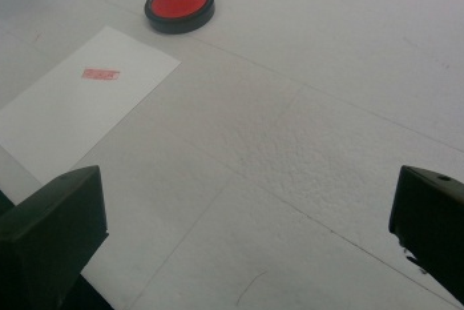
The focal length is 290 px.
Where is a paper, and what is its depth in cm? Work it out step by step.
Pixel: (49, 127)
Edge pixels: (15, 156), (139, 42)
Size in pixels = sqrt((139 - 15)**2 + (156 - 42)**2) = 168 px
True size ~ 14.6 cm
Depth = focal length * true size / size in pixels = 290 * 14.6 / 168 = 25.2 cm
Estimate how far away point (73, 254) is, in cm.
7.7
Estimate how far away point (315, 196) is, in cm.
17.9
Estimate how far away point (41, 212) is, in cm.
6.5
